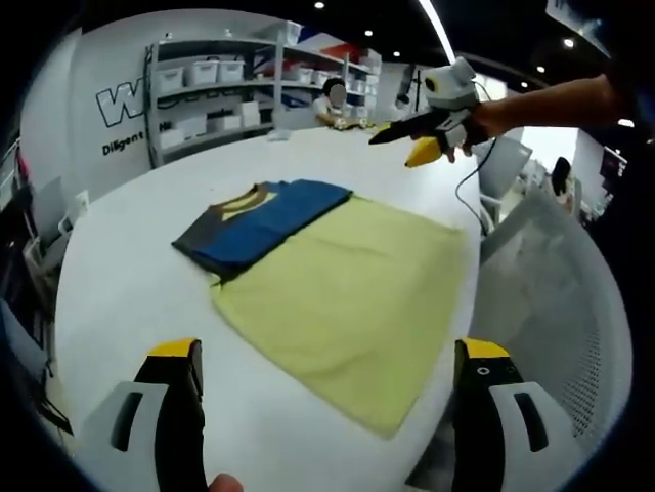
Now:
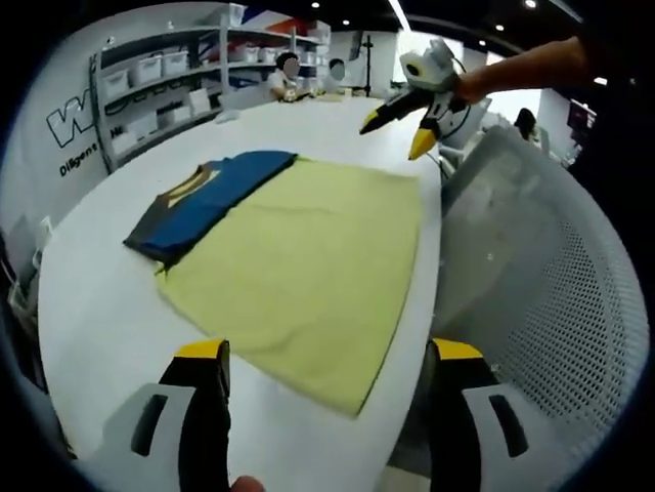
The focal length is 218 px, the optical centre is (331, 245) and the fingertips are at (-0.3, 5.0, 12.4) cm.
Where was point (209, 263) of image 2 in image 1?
[267, 286]
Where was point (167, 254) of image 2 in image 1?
[223, 269]
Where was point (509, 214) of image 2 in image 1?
[536, 265]
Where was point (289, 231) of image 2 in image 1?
[345, 268]
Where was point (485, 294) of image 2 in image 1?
[509, 342]
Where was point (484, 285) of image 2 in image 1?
[508, 334]
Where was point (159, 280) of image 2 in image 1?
[214, 292]
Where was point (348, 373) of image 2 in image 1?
[388, 401]
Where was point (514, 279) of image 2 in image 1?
[532, 331]
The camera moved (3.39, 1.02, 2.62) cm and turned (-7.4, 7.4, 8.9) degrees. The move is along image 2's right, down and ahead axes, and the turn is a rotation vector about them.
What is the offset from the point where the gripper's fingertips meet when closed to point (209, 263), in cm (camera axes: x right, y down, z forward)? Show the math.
Match in image 1: (267, 286)
Lens distortion: too large to triangulate
Depth by eye ≈ 21.4 cm
Right of the camera ≈ -13.6 cm
Down from the camera ≈ 2.0 cm
From the fingertips = (right, down, depth) - fingertips = (-13.6, 2.0, 21.4) - (-0.3, 5.0, 12.4) = (-13.3, -3.0, 9.0) cm
Would the fingertips close on that exact spot? no
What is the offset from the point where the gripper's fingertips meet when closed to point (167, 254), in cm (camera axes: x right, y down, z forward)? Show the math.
Match in image 1: (223, 269)
Lens distortion: too large to triangulate
Depth by eye ≈ 20.6 cm
Right of the camera ≈ -19.7 cm
Down from the camera ≈ 1.1 cm
From the fingertips = (right, down, depth) - fingertips = (-19.7, 1.1, 20.6) - (-0.3, 5.0, 12.4) = (-19.4, -3.9, 8.2) cm
Would the fingertips close on that exact spot? no
